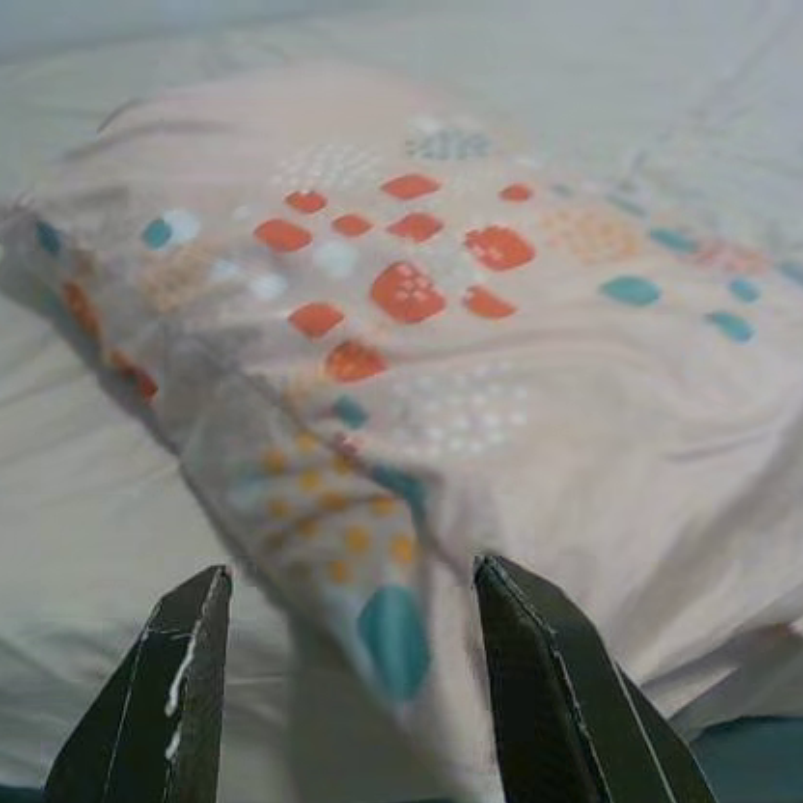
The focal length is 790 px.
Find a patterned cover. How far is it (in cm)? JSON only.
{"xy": [414, 352], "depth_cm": 39.3}
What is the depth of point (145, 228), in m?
0.516
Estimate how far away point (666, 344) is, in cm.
38.1
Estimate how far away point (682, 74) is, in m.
0.807
